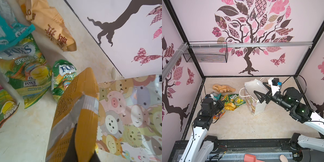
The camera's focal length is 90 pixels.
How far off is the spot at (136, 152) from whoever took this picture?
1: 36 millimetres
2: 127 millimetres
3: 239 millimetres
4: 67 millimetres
3
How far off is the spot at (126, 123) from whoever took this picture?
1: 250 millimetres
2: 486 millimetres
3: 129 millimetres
1
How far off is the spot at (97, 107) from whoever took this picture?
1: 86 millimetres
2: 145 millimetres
1
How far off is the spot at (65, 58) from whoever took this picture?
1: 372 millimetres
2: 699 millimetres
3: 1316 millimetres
1
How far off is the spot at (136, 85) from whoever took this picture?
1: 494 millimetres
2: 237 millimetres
2
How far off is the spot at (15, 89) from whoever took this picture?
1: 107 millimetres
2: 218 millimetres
2
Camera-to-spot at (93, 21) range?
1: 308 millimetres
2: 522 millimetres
2
